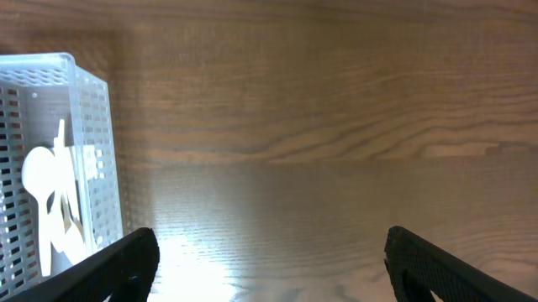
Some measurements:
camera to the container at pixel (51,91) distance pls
around 346 millimeters
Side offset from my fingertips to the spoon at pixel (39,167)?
left by 287 millimeters
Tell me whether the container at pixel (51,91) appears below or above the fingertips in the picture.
above
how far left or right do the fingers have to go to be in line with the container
left by 277 millimeters
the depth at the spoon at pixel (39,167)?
around 340 millimeters
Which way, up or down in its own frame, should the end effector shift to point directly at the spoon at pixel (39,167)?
down
